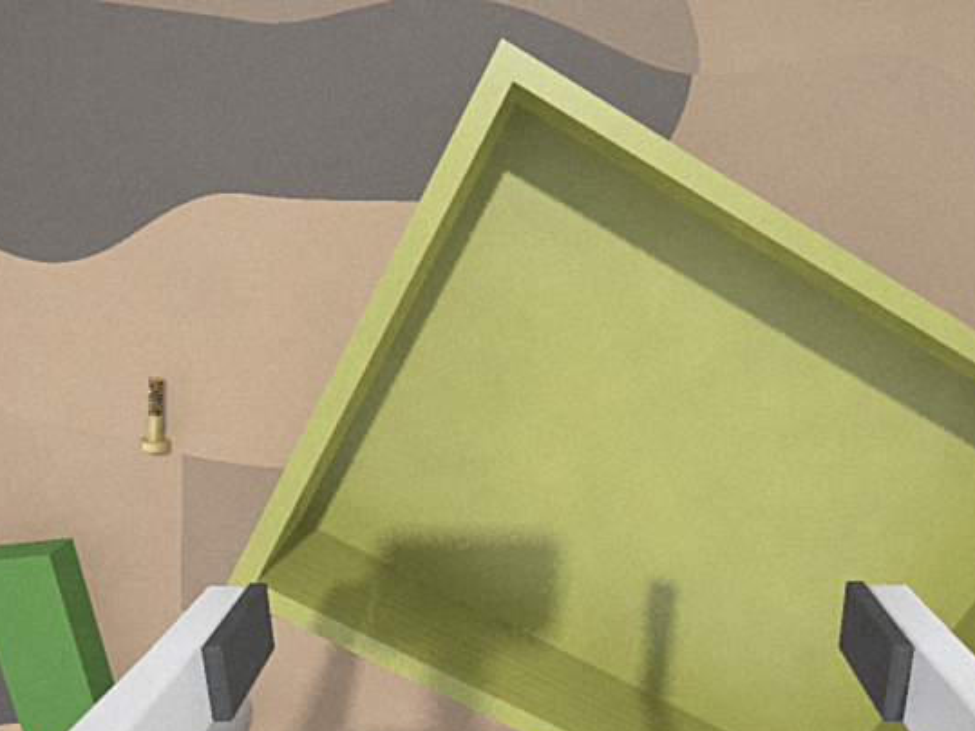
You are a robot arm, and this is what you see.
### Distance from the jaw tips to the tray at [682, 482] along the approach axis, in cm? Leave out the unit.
12.9

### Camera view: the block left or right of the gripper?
left

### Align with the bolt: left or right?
left

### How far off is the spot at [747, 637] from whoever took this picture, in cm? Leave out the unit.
25.6

